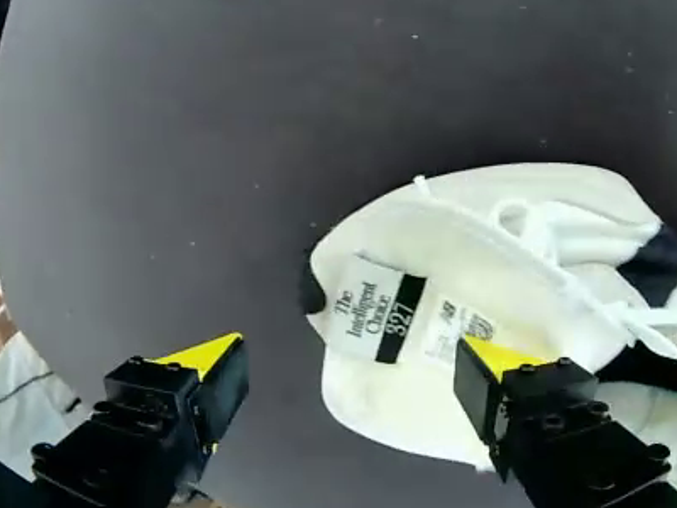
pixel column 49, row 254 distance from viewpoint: 29.9 cm
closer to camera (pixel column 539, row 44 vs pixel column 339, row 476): pixel column 539, row 44
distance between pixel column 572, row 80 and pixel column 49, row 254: 46.5 cm
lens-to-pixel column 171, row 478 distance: 5.6 cm
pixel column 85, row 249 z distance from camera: 26.5 cm
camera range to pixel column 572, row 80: 12.1 cm
